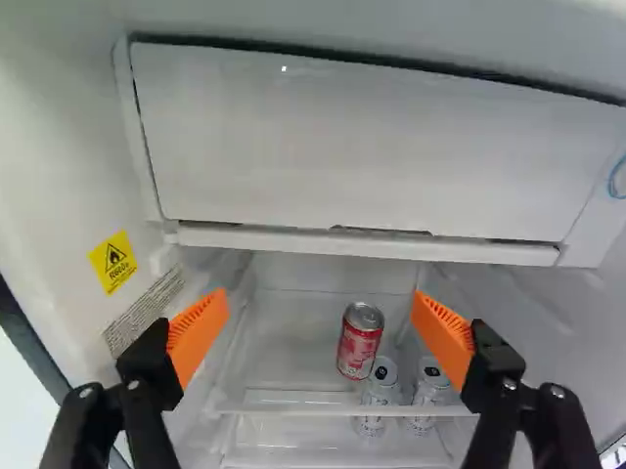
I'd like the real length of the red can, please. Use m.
0.114
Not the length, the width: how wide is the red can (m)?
0.053
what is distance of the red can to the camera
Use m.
0.312
